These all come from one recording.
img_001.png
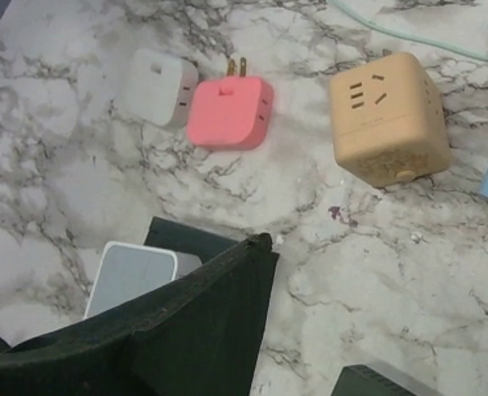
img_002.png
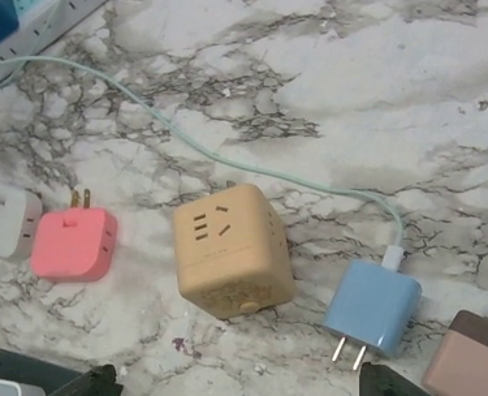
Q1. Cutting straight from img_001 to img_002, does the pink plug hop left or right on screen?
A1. left

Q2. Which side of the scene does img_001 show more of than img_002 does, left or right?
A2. left

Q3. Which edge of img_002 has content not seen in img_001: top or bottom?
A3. top

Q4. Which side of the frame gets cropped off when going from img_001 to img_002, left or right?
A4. left

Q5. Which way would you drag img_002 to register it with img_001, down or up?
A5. up

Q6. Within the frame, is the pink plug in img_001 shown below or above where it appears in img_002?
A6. above

